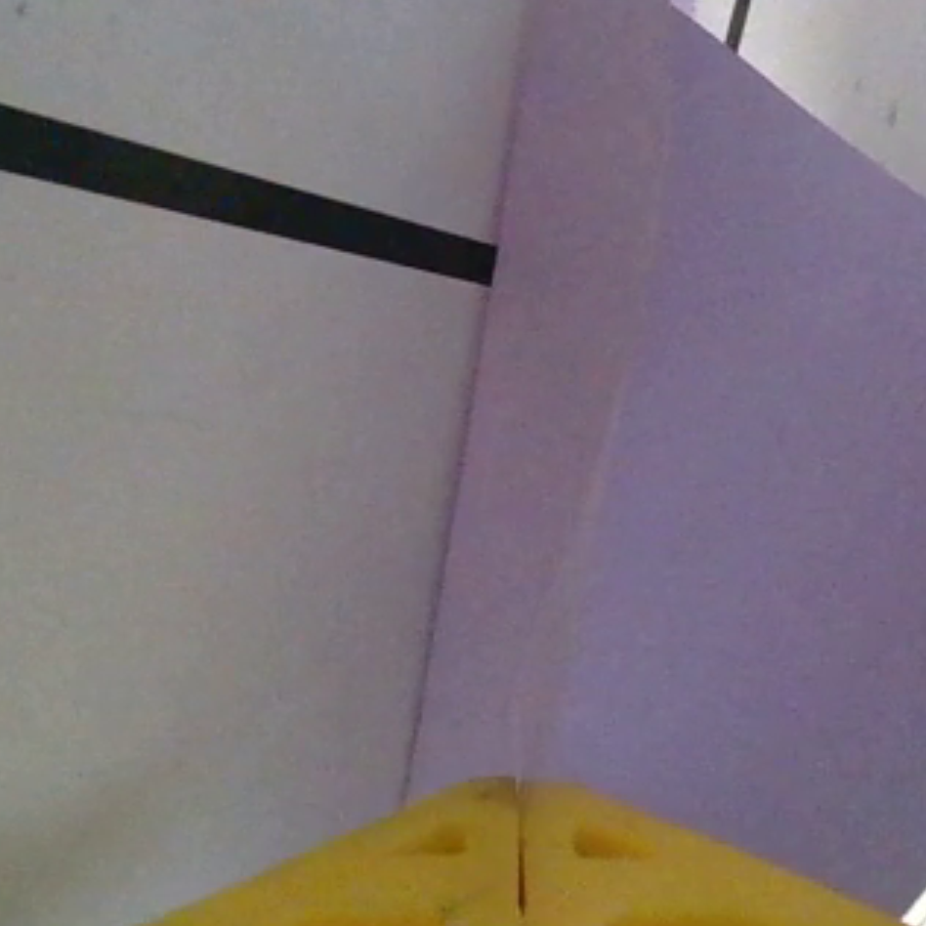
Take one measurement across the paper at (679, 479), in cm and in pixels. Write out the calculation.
Real size ≈ 8.2 cm
Endpoints: (415, 790), (919, 199)
Apparent size = √((919 − 415)² + (790 − 199)²) = 777 px
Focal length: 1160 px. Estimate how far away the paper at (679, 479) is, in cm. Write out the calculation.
Distance from the camera = focal length × real size / apparent size = 1160 × 8.2 / 777 = 12.2 cm
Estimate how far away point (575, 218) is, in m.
0.11
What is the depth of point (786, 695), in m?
0.12
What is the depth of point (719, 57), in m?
0.11
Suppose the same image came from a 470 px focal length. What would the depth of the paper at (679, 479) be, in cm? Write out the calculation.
Distance from the camera = focal length × real size / apparent size = 470 × 8.2 / 777 = 5.0 cm
